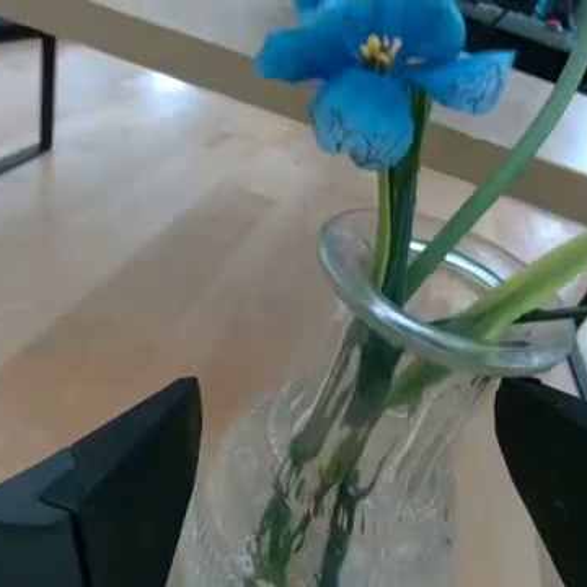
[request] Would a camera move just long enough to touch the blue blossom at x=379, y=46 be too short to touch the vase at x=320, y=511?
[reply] Yes.
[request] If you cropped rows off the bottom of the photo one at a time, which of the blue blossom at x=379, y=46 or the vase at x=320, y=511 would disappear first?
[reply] The vase.
